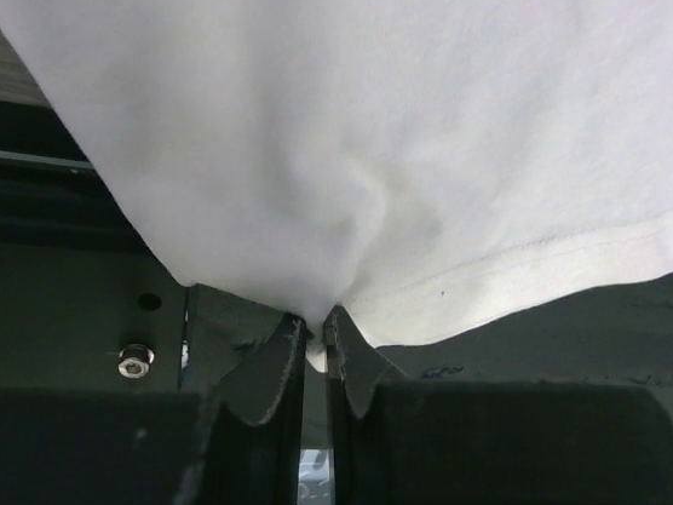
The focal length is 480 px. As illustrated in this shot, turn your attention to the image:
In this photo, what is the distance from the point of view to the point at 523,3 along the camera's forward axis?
0.12 m

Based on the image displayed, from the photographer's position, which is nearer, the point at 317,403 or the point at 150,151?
the point at 150,151

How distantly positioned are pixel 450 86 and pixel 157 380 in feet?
0.42

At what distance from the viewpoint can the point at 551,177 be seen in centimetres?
14.3

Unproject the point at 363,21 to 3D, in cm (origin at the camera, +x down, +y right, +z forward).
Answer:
(-5.4, 0.6, 11.1)

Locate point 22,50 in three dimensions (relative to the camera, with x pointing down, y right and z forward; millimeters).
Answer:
(-43, -67, 100)

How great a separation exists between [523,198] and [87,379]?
0.484 feet

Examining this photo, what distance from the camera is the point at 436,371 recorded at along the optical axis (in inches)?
7.15

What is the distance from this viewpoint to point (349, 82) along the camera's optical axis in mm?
118

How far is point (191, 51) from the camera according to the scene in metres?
0.11

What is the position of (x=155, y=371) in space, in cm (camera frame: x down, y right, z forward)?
(3.9, -5.9, 15.3)

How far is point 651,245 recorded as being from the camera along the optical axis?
0.16 metres

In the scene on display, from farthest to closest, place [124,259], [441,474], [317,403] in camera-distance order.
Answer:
[317,403] > [124,259] > [441,474]

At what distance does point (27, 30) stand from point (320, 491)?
0.662ft

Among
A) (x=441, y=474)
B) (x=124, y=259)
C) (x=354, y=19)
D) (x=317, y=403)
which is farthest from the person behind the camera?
(x=317, y=403)

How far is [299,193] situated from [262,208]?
0.037 ft

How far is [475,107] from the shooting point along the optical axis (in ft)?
0.42

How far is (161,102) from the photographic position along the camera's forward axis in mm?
112

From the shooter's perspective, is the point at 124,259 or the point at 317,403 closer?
the point at 124,259

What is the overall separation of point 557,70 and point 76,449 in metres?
0.14

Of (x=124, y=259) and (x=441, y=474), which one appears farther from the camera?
(x=124, y=259)

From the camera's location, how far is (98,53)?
4.07 inches

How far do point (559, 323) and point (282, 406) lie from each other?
0.14 meters
